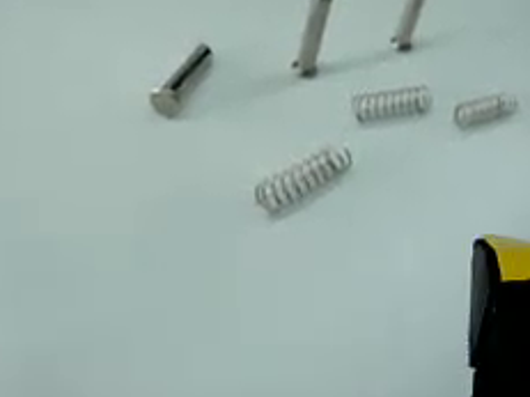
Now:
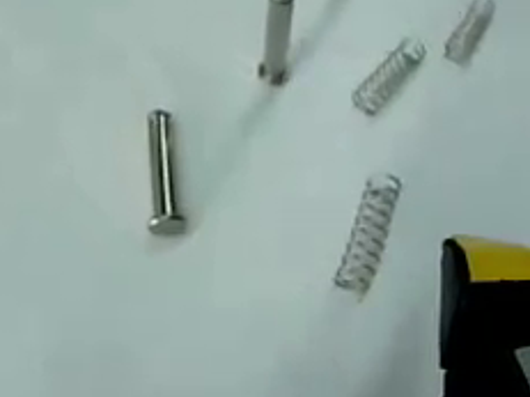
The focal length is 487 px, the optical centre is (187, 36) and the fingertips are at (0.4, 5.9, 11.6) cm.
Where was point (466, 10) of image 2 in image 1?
[488, 95]
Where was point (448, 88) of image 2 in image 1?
[441, 139]
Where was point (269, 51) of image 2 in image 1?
[304, 46]
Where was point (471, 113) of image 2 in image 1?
[451, 163]
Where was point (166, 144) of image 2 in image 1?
[197, 63]
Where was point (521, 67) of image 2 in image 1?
[517, 155]
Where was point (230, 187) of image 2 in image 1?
[228, 110]
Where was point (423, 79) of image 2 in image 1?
[423, 123]
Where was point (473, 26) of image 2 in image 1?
[489, 109]
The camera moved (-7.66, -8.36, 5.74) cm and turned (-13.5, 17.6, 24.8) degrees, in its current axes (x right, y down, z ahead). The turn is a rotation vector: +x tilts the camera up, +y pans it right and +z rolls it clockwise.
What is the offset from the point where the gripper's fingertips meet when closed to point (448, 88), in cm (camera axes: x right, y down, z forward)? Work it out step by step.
Match in image 1: (441, 139)
Lens distortion: noticeable, but triangulation still works here
Without the rotation = (441, 139) rotated by (13.5, -17.6, -24.8) degrees = (270, -53)
Shift in x = 270 - 448 = -178 px
Pixels from centre = 270 - 187 = 83 px
Depth = (focal length · move right - pixels from centre · move ahead) / shift = (487 · (-7.66) - 83 · 5.74) / (-178) = (-3730.42 - 476.42) / (-178) = -4206.84 / (-178) = 23.6 cm
Right of the camera ≈ 14.1 cm
Down from the camera ≈ 2.9 cm
From the fingertips = (right, down, depth) - fingertips = (14.1, 2.9, 23.6) - (0.4, 5.9, 11.6) = (13.7, -3.0, 12.0) cm
Would closing now pinch that exact spot? no
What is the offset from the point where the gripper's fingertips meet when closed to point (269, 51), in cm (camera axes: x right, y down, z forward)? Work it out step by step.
Match in image 1: (304, 46)
Lens distortion: small
Without the rotation = (304, 46) rotated by (13.5, -17.6, -24.8) degrees = (126, -85)
Shift in x = 126 - 269 = -143 px
Pixels from centre = 126 - 187 = -61 px
Depth = (focal length · move right - pixels from centre · move ahead) / shift = (487 · (-7.66) - (-61) · 5.74) / (-143) = (-3730.42 - (-350.14)) / (-143) = -3380.28 / (-143) = 23.6 cm
Right of the camera = (x - centre x) · depth / focal length = (269 - 187) · 23.6 / 487 = 4.0 cm
Down from the camera = (y - centre y) · depth / focal length = (51 - 36) · 23.6 / 487 = 0.7 cm
From the fingertips = (right, down, depth) - fingertips = (4.0, 0.7, 23.6) - (0.4, 5.9, 11.6) = (3.6, -5.2, 12.0) cm
Would closing now pinch that exact spot? no
